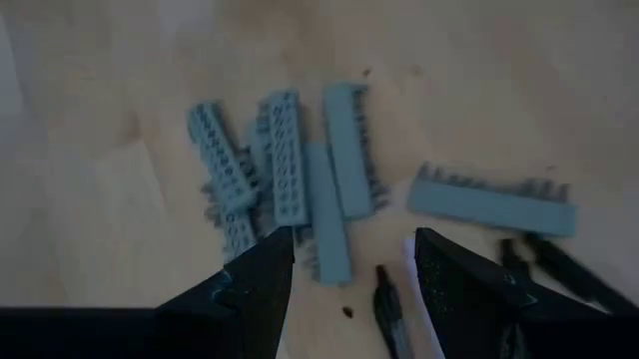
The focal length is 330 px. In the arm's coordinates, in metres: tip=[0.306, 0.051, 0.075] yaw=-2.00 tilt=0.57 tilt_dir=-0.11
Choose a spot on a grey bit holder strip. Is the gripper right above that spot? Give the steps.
Grey bit holder strip: at (531, 208)
Where the gripper would land: (368, 237)
Gap right in the image ≈ 0.090 m
Gap up in the image ≈ 0.015 m
Image right, in the arm's axes = (cos(yaw), sin(yaw)) = (cos(-2.00), sin(-2.00)) = (-0.416, -0.909)
Image up, in the arm's axes = (-sin(yaw), cos(yaw)) = (0.909, -0.416)
Move = gap right × image right + gap up × image up = 0.090 × (-0.416, -0.909) + 0.015 × (0.909, -0.416) = (-0.024, -0.088) m
New position = tip + move = (0.306, 0.051) + (-0.024, -0.088) = (0.282, -0.037) m
Distance to move = √((-0.024)² + (-0.088)²) = 0.091 m
Lined up (within 0.02 m)? 0.091 ≥ 0.02, so no
